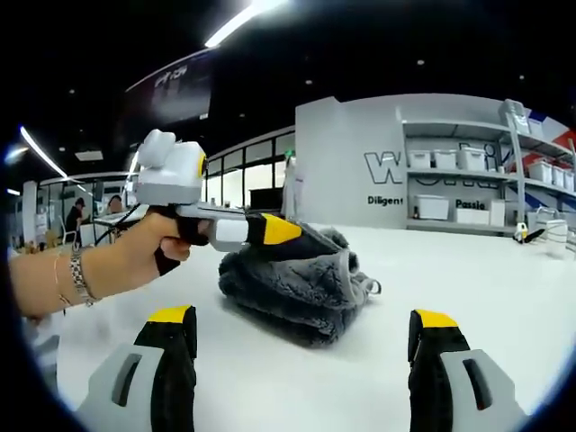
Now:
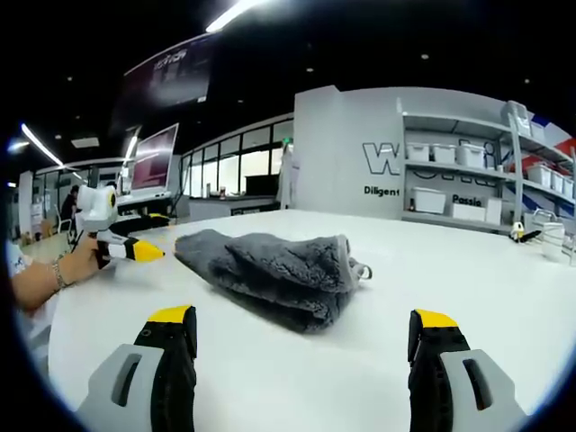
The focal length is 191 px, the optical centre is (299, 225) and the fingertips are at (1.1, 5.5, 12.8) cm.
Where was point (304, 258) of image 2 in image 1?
[307, 278]
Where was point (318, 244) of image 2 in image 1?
[320, 263]
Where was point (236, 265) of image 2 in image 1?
[245, 284]
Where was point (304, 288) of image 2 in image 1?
[310, 306]
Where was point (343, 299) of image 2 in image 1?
[349, 315]
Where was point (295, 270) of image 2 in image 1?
[299, 290]
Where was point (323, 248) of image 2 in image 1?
[325, 268]
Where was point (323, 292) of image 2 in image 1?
[328, 309]
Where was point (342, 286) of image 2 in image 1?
[346, 304]
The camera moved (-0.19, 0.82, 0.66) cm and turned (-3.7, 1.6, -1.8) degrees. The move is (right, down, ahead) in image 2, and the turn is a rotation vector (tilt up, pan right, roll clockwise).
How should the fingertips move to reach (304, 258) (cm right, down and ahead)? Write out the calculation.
In image 1: (307, 278)
Lens distortion: small
Corrected for the turn = (307, 278) rotated by (3.7, -1.6, 1.8) degrees = (300, 265)
Parallax in y = 265 − 258 = 7 px, too small to triangulate
Estimated depth ≈ 16.9 cm
Right of the camera = (x − centre x) × depth / focal length = (304 − 299) × 16.9 / 191 = 0.4 cm
Down from the camera = (y − centre y) × depth / focal length = (258 − 225) × 16.9 / 191 = 2.9 cm
Offset = (right, down, depth) − fingertips = (0.4, 2.9, 16.9) − (1.1, 5.5, 12.8) = (-0.7, -2.6, 4.1) cm
Between the fingers? no
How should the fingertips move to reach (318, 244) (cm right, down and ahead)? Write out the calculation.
In image 1: (320, 263)
Lens distortion: small
Corrected for the turn = (320, 263) rotated by (3.7, -1.6, 1.8) degrees = (313, 251)
Parallax in y = 251 − 244 = 7 px, too small to triangulate
Estimated depth ≈ 17.2 cm
Right of the camera = (x − centre x) × depth / focal length = (318 − 299) × 17.2 / 191 = 1.7 cm
Down from the camera = (y − centre y) × depth / focal length = (244 − 225) × 17.2 / 191 = 1.7 cm
Offset = (right, down, depth) − fingertips = (1.7, 1.7, 17.2) − (1.1, 5.5, 12.8) = (0.6, -3.8, 4.4) cm
Between the fingers? no
